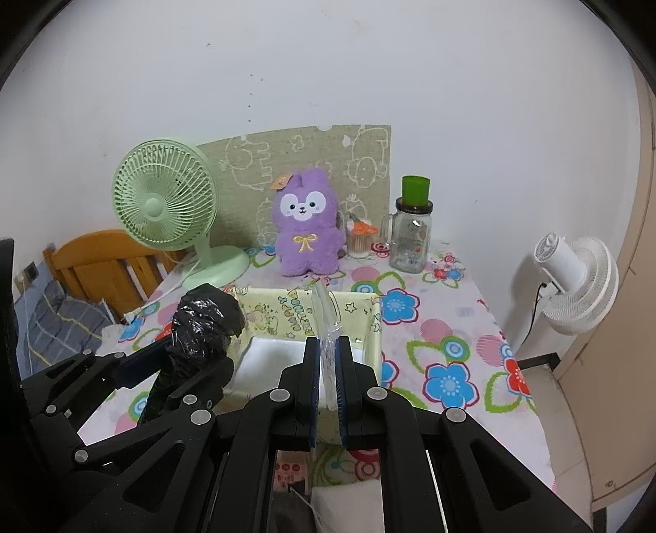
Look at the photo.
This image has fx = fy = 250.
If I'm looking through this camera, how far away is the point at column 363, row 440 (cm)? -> Approx. 6.3 cm
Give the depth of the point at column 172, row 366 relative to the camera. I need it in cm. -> Approx. 13.0 cm
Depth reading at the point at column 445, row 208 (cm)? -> Approx. 55.0 cm
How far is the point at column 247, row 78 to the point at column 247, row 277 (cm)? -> Approx. 44.9 cm
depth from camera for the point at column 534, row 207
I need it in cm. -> Approx. 50.8 cm
